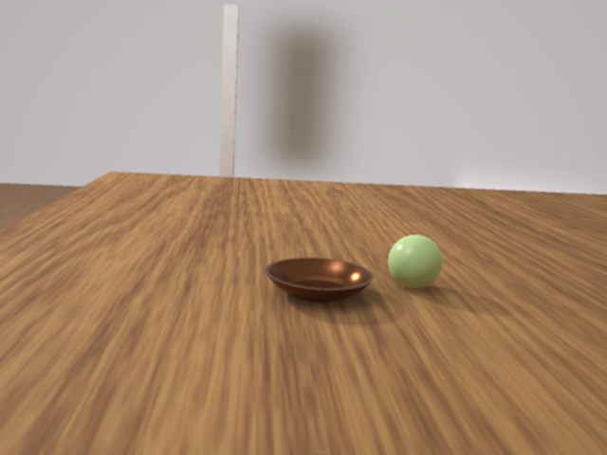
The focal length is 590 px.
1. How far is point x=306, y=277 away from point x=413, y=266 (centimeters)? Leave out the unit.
9.2
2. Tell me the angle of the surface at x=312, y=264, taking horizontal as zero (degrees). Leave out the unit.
52
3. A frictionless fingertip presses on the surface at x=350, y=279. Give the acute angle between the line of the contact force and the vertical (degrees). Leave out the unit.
41
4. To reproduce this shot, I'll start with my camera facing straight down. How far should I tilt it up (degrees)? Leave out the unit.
77
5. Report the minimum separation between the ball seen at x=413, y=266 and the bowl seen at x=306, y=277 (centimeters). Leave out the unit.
2.3
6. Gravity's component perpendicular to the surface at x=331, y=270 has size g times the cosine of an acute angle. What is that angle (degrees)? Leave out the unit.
45
